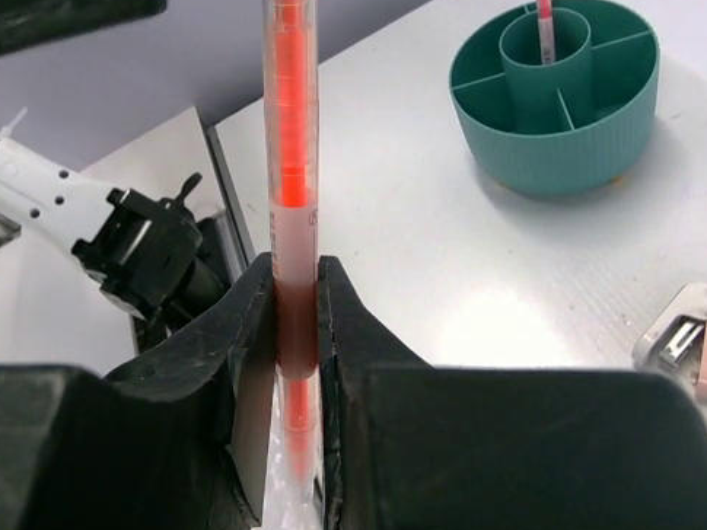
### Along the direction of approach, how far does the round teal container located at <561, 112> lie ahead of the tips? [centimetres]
23 centimetres

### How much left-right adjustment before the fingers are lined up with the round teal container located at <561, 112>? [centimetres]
Right 18 centimetres

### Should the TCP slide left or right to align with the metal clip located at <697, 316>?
Right

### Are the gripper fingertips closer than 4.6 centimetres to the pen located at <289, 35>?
Nope

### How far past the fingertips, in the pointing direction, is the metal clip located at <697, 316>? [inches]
4 inches

